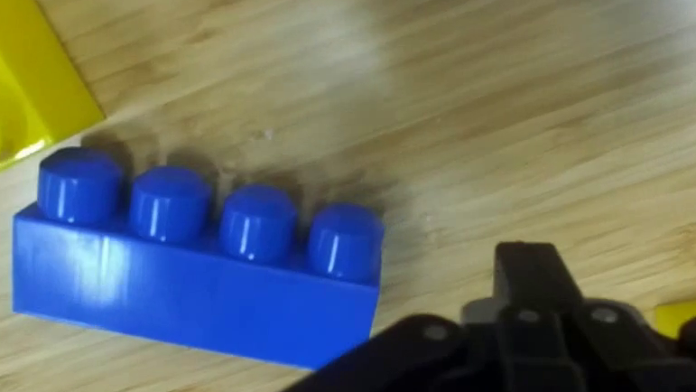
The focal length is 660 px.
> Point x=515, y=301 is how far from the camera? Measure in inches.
Roughly 5.3 inches from the viewpoint.
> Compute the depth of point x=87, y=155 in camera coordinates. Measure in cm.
I'd estimate 24.0 centimeters.
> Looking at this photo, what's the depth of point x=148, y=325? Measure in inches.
It's about 9.5 inches away.
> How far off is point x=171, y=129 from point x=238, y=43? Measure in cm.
Somewhere around 4.1 centimeters.
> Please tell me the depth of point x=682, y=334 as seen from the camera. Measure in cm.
That's 11.7 centimeters.
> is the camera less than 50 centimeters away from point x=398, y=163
yes
